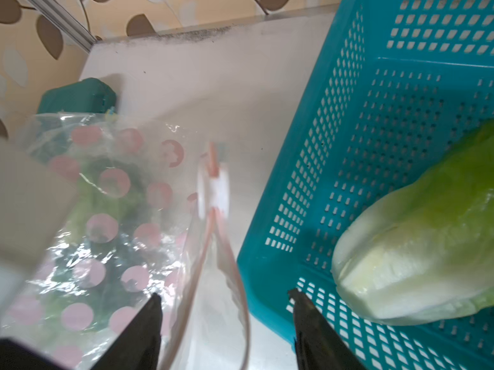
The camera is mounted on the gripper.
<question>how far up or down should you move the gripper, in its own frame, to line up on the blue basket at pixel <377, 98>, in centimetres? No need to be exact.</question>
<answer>You'd move 6 cm up.</answer>
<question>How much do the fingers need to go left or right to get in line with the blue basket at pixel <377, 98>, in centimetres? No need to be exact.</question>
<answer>That's 19 cm to the right.</answer>
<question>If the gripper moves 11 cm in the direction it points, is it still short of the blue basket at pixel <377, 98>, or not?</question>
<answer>yep</answer>
